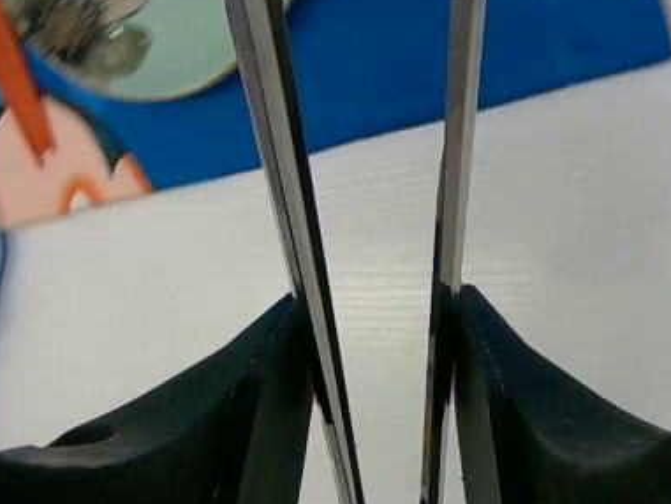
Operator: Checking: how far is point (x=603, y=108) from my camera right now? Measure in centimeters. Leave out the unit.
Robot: 29.0
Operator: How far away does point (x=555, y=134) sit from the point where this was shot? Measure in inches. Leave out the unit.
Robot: 11.9
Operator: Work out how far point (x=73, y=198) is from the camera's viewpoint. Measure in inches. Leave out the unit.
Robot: 16.5
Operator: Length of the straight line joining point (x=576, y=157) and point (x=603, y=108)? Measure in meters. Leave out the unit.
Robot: 0.024
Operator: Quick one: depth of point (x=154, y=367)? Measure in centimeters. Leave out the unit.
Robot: 43.6
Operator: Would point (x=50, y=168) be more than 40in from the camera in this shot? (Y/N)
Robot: N.
